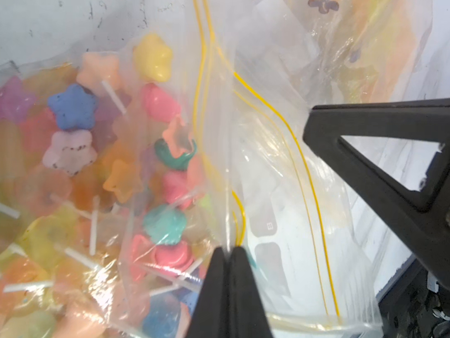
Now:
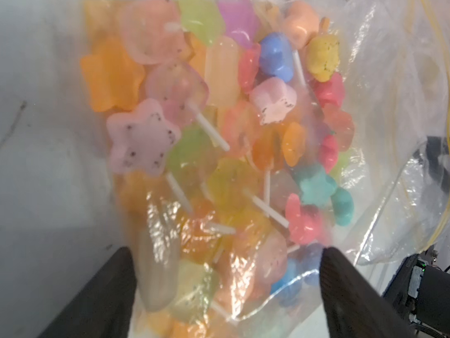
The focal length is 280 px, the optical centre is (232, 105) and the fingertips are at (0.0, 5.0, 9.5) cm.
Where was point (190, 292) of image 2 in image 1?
out of view
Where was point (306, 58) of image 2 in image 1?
[124, 89]
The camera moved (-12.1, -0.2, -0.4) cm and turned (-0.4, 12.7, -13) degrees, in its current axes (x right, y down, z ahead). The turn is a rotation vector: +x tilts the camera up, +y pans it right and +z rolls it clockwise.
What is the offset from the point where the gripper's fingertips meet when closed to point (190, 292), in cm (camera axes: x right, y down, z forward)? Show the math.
Same point in image 1: out of view, so can't triangulate
Depth by eye ≈ 10.7 cm
Right of the camera ≈ -1.6 cm
Down from the camera ≈ 6.7 cm
Offset = (right, down, depth) - fingertips = (-1.6, 6.7, 10.7) - (0.0, 5.0, 9.5) = (-1.6, 1.7, 1.2) cm
Between the fingers? no
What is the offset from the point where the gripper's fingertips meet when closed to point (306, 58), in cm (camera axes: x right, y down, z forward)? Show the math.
Same point in image 1: (124, 89)
Lens distortion: small
With the camera's turn undone = (124, 89) rotated by (0.4, -12.7, 13) degrees = (53, 51)
Parallax in x = 53 - 306 = -253 px
Pixels from centre = 53 - 232 = -179 px
Depth = (focal length * move right - pixels from centre * move ahead) / parallax = (280 * (-12.1) - (-179) * (-0.4)) / (-253) = (-3388 - 71.6) / (-253) = -3459.6 / (-253) = 13.7 cm
Right of the camera = (x - centre x) * depth / focal length = (306 - 232) * 13.7 / 280 = 3.6 cm
Down from the camera = (y - centre y) * depth / focal length = (58 - 105) * 13.7 / 280 = -2.3 cm
Offset = (right, down, depth) - fingertips = (3.6, -2.3, 13.7) - (0.0, 5.0, 9.5) = (3.6, -7.3, 4.2) cm
Between the fingers? no
